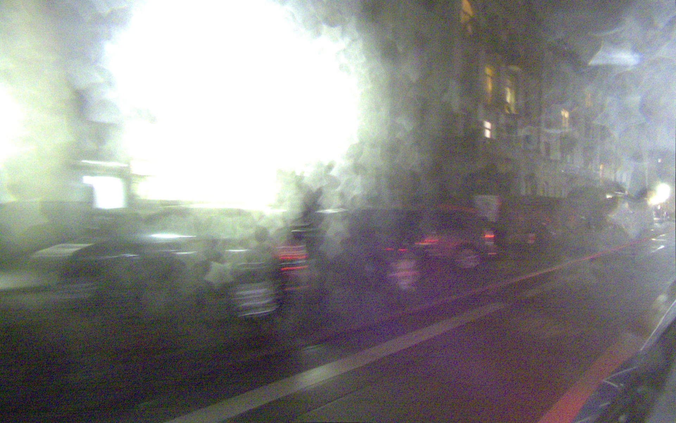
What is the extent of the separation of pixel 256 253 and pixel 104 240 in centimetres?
211

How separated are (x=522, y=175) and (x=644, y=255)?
13.1 m

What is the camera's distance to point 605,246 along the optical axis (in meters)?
13.5

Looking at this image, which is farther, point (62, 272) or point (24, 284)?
point (24, 284)

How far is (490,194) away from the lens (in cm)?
1390

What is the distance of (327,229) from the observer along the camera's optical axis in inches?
264

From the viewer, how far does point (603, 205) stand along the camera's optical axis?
23707 millimetres

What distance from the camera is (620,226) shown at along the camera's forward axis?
2462 centimetres

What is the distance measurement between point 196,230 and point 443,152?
18.8m

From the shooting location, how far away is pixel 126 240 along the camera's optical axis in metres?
4.78

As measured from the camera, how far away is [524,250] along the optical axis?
1169 cm

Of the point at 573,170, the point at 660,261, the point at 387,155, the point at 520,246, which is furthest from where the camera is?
the point at 573,170

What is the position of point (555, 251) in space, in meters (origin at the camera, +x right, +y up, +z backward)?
(7.39, -1.42, -11.65)

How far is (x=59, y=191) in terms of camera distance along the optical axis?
36.6ft

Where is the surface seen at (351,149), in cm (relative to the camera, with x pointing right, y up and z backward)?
(106, 321, -2013)

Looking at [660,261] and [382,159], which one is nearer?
[660,261]

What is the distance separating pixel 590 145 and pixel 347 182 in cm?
3331

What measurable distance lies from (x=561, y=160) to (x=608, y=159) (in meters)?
16.8

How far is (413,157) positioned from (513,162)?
7.96 m

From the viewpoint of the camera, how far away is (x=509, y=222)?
542 inches

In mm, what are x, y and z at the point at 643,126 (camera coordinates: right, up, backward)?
(53699, 13463, -60572)

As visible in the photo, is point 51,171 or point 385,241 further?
point 51,171

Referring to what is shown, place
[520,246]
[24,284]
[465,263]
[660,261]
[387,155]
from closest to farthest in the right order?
1. [24,284]
2. [465,263]
3. [660,261]
4. [520,246]
5. [387,155]
